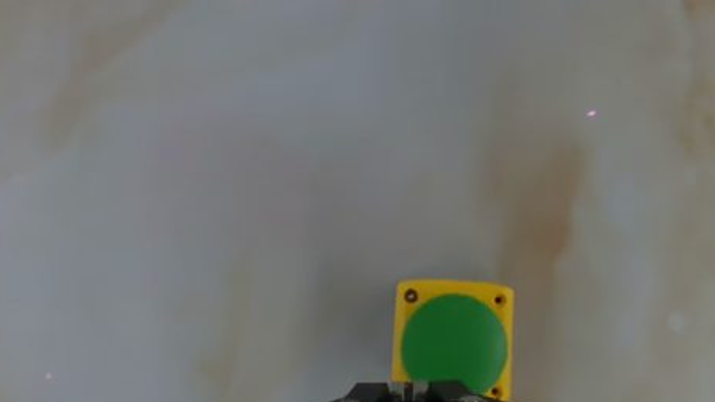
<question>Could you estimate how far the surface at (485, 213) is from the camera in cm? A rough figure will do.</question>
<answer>Roughly 48 centimetres</answer>
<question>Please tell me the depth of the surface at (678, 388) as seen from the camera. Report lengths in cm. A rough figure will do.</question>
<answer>Roughly 46 centimetres</answer>
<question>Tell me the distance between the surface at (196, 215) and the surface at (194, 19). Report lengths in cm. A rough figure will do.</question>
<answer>Roughly 13 centimetres</answer>
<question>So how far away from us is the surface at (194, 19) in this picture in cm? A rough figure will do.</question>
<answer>Roughly 50 centimetres</answer>
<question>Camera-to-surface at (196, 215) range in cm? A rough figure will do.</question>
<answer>Roughly 49 centimetres</answer>
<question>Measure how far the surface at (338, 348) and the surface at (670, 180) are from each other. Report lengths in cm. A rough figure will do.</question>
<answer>Roughly 25 centimetres</answer>
